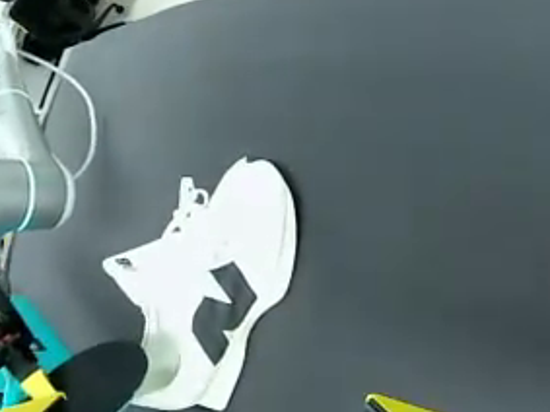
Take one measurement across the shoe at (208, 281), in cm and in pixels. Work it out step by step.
True size ~ 23.9 cm
Opposite edges: (186, 180), (233, 391)
Apparent size = sqrt((233 - 186)**2 + (391 - 180)**2) = 216 px
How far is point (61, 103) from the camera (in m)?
0.99
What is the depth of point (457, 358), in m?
0.29
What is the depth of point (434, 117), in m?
0.34
